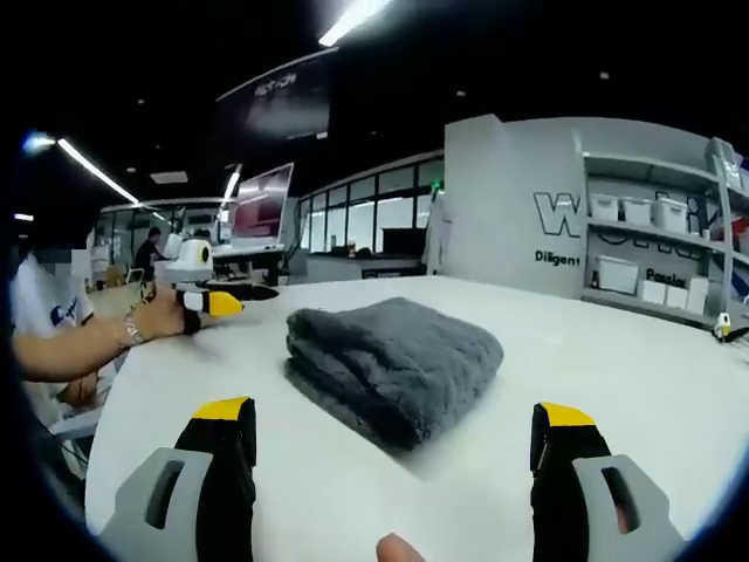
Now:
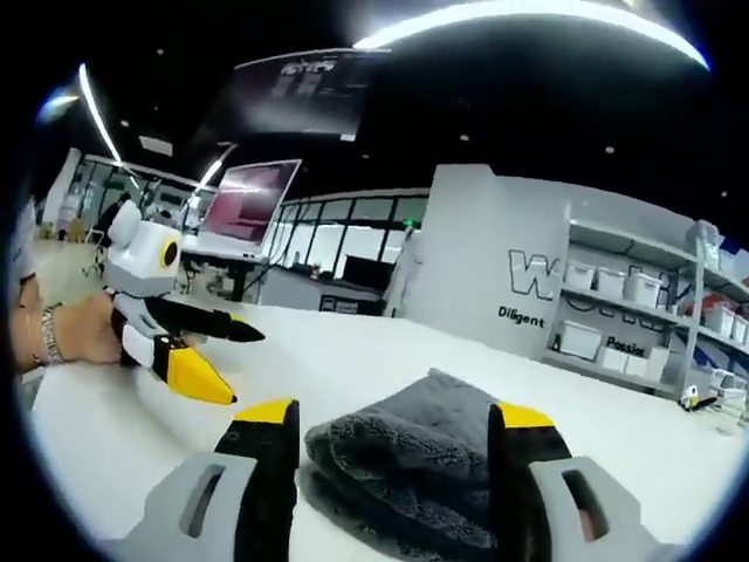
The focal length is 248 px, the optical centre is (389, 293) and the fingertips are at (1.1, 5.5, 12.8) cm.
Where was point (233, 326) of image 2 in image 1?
[255, 290]
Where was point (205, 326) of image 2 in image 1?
[237, 293]
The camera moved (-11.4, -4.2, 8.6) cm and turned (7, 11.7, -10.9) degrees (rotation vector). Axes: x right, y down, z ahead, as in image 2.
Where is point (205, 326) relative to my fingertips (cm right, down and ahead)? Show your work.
In image 1: (237, 293)
Lens distortion: too large to triangulate
Depth by eye ≈ 20.9 cm
Right of the camera ≈ -19.6 cm
Down from the camera ≈ 3.5 cm
Offset = (right, down, depth) − fingertips = (-19.6, 3.5, 20.9) − (1.1, 5.5, 12.8) = (-20.7, -2.0, 8.1) cm
Would closing now pinch that exact spot? no
